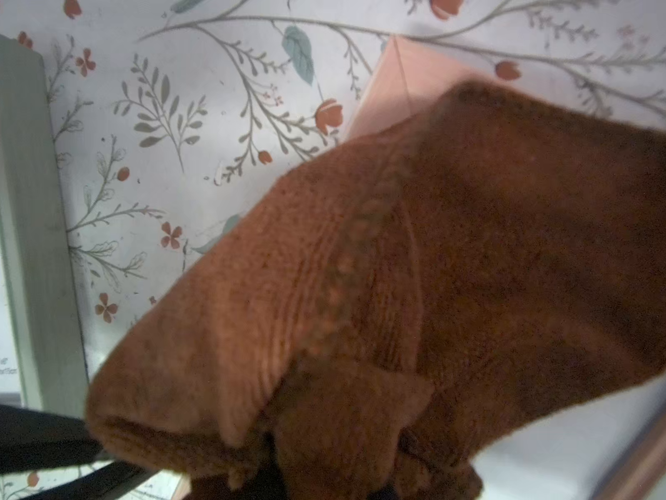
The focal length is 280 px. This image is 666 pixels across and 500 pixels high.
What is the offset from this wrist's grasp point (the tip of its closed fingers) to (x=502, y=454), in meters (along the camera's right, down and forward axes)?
(0.066, 0.021, 0.011)

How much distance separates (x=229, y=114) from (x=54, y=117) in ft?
0.34

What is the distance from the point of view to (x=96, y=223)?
137 millimetres

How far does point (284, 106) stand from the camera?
0.11 meters

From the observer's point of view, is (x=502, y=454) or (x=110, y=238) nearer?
(x=502, y=454)

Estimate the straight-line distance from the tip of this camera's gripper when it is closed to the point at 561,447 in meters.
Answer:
0.09

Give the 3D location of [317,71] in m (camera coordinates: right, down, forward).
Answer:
(-0.006, -0.066, 0.110)

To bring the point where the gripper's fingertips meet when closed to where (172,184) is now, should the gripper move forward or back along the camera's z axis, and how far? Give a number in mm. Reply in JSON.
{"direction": "forward", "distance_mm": 30}

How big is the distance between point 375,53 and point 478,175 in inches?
2.25

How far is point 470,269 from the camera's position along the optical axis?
9.3 centimetres

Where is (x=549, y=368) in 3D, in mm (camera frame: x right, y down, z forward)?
(67, 34, 91)

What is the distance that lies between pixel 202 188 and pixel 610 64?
0.15 metres

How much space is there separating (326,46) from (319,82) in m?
0.01

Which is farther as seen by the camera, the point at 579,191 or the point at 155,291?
the point at 155,291

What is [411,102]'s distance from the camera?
4.05 inches

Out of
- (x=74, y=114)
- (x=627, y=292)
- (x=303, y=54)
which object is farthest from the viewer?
(x=74, y=114)

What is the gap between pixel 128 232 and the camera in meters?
0.13

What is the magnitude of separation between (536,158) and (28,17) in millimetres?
247

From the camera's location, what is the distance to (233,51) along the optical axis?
4.56 inches

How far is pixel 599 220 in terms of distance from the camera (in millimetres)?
91

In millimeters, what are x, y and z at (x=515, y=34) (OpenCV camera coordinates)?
(61, -67, 96)

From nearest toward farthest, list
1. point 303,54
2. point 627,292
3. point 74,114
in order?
point 627,292 → point 303,54 → point 74,114

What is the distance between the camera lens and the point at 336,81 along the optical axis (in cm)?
10.8

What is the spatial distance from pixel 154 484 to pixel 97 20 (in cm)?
21.9

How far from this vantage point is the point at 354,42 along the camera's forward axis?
0.11 metres

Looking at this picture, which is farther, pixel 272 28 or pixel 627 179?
pixel 272 28

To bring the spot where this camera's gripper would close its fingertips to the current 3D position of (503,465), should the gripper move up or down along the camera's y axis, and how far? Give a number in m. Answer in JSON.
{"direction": "down", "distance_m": 0.024}
